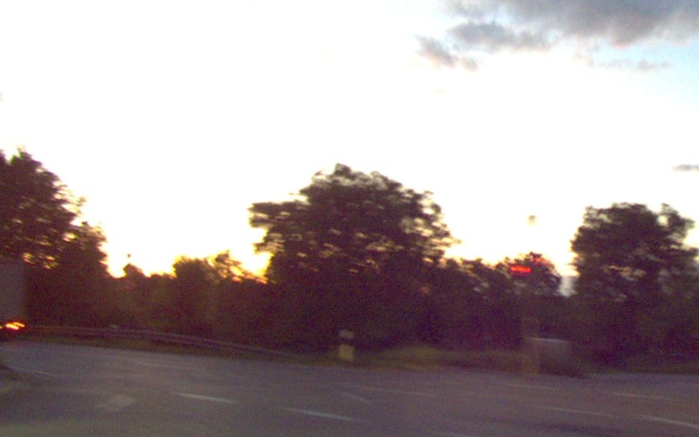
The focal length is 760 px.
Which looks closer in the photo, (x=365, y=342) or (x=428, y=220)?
(x=365, y=342)

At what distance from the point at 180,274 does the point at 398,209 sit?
34.1 m

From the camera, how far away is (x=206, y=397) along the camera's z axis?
13.2m

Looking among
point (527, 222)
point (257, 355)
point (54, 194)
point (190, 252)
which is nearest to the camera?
point (527, 222)

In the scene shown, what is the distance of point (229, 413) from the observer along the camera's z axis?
425 inches

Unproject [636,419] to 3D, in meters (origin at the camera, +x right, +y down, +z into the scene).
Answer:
(4.22, 2.86, 10.54)

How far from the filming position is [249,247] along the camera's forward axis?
98.3 feet

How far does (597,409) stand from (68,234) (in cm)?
4991

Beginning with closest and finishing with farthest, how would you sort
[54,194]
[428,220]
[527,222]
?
1. [527,222]
2. [428,220]
3. [54,194]

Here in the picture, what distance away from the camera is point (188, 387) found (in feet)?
51.5

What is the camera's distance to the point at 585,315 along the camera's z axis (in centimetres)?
5591

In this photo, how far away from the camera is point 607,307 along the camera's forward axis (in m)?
55.5

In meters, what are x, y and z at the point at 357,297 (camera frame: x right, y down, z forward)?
(0.37, 2.87, 28.97)

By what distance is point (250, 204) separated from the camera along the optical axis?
98.2 ft

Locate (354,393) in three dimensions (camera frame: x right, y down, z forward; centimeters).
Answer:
(10, 327, 1468)

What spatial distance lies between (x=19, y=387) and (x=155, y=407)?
508 centimetres

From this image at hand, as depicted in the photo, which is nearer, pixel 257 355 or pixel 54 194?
pixel 257 355

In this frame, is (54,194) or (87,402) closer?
(87,402)

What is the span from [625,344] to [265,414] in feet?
177

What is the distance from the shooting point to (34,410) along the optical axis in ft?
36.5

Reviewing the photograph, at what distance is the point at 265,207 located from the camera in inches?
1193

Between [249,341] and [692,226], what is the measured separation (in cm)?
3961

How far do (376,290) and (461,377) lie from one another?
9165 millimetres
